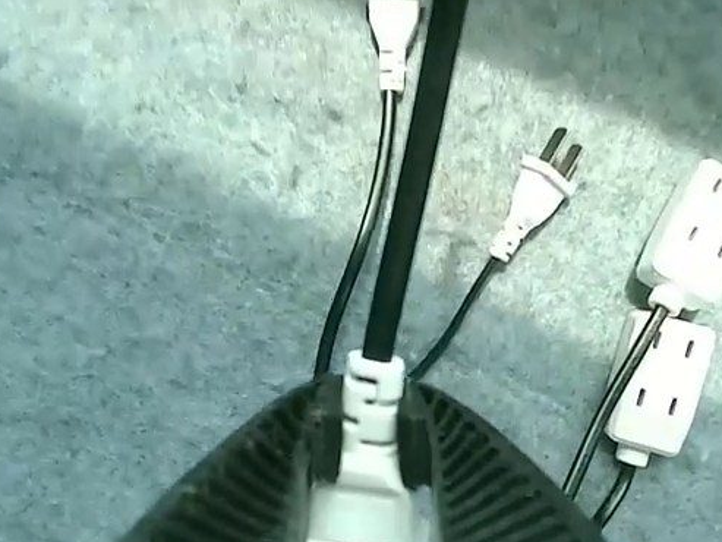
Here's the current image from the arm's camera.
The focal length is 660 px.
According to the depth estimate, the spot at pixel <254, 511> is 92 millimeters from the camera.
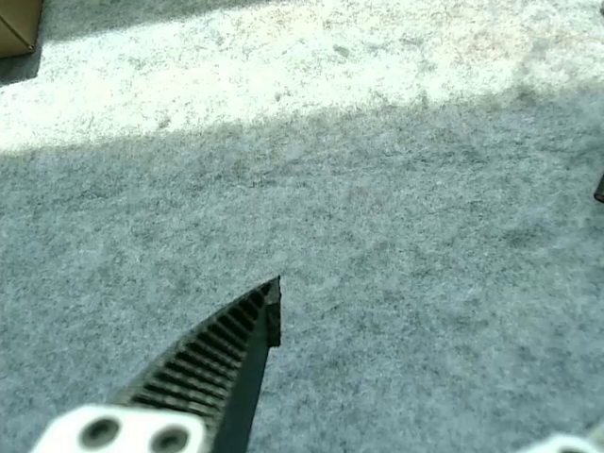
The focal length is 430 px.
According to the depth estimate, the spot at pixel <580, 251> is 163 millimeters from the camera.
